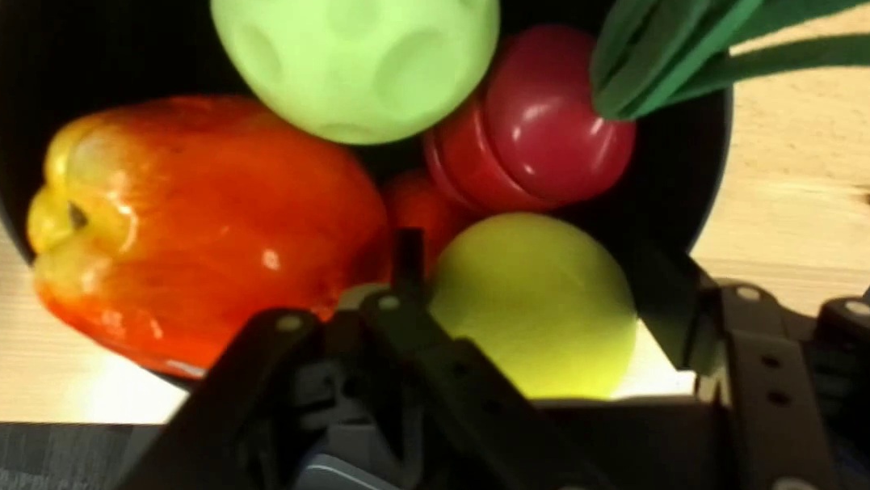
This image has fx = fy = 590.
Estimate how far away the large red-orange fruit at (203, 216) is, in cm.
12.9
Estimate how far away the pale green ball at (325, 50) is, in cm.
12.5
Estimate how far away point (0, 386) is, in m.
0.259
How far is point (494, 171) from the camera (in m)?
0.150
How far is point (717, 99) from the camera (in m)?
0.140
